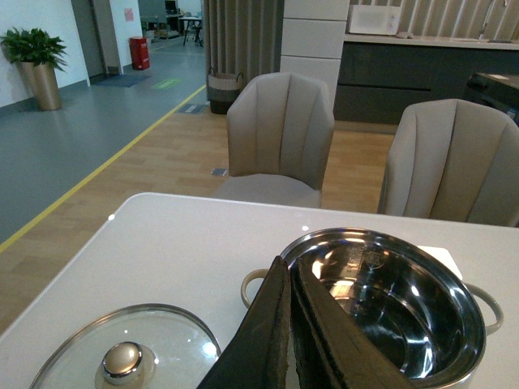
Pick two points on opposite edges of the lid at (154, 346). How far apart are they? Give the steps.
Physical size: about 22.2 cm
Endpoints: (60, 346), (218, 346)
Apparent size = 218 - 60 = 158 px
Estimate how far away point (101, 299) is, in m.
0.541
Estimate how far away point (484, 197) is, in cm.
110.3
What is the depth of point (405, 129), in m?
1.083
